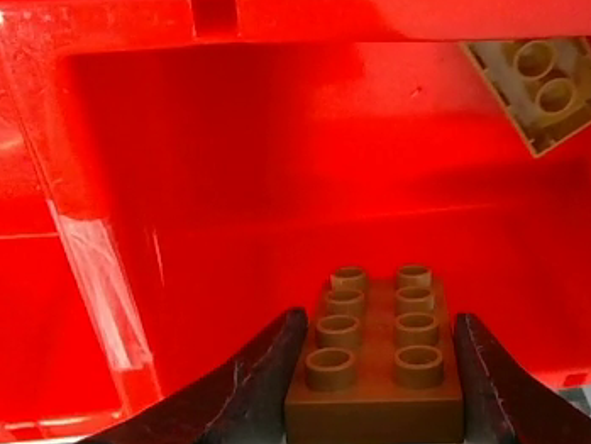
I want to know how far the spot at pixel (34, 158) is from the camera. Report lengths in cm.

12.7 centimeters, roughly.

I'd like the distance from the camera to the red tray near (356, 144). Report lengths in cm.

Its depth is about 21.9 centimeters.

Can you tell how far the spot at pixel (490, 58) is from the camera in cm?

It's about 19.4 centimeters away.

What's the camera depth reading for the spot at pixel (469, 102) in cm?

Close to 21.1 centimeters.

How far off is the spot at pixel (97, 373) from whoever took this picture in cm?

I'd estimate 19.3 centimeters.

